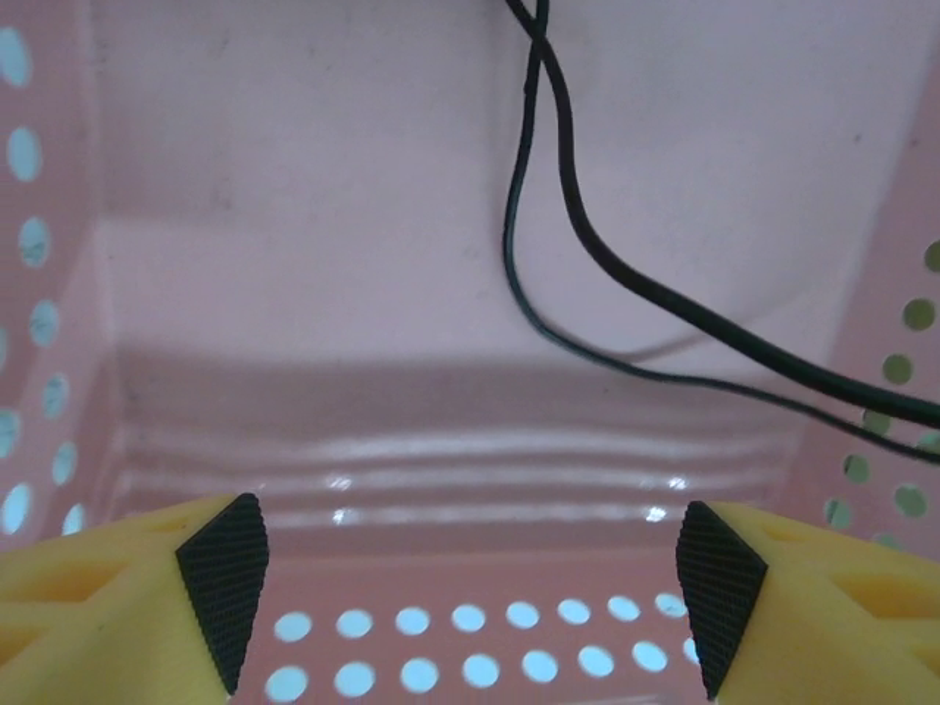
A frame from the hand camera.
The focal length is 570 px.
depth at the pink basket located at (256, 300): 12.7 centimeters.
sideways alignment to the pink basket: Left by 4.9 centimeters.
gripper line to the pink basket, vertical (wrist cam): Up by 2.0 centimeters.
